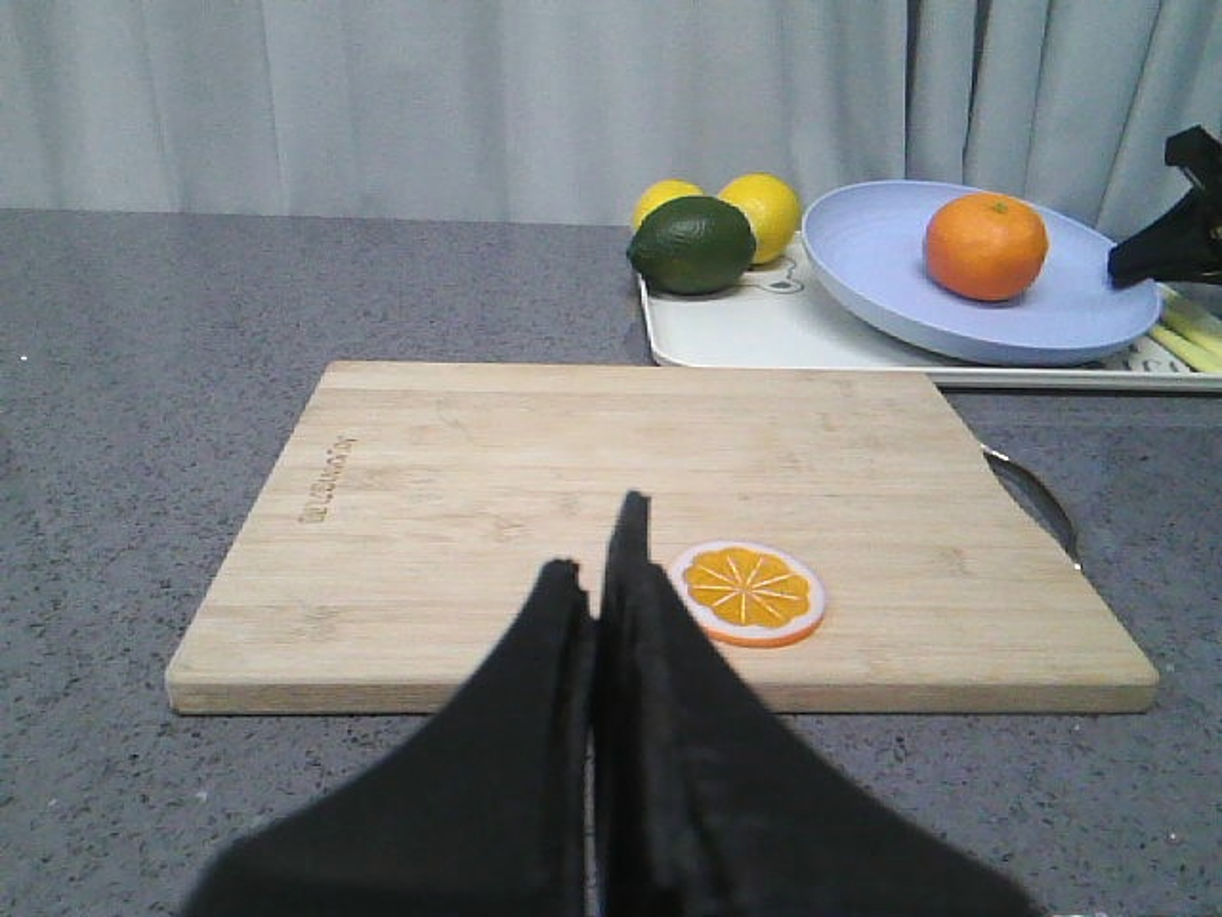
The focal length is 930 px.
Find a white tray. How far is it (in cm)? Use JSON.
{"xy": [778, 319], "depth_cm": 63.0}
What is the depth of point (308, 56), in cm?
73.7
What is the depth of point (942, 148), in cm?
79.0
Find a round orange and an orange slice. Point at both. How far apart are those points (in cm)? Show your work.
Round orange: at (986, 239), depth ≈ 59.2 cm
Orange slice: at (753, 597), depth ≈ 34.0 cm
Gap across the image ≈ 25.5 cm
Depth gap = 59.2 - 34.0 = 25.2 cm
Total distance = sqrt(gap across the image^2 + depth gap^2) = sqrt(25.5^2 + 25.2^2) = 35.9 cm
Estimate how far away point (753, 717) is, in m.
0.082
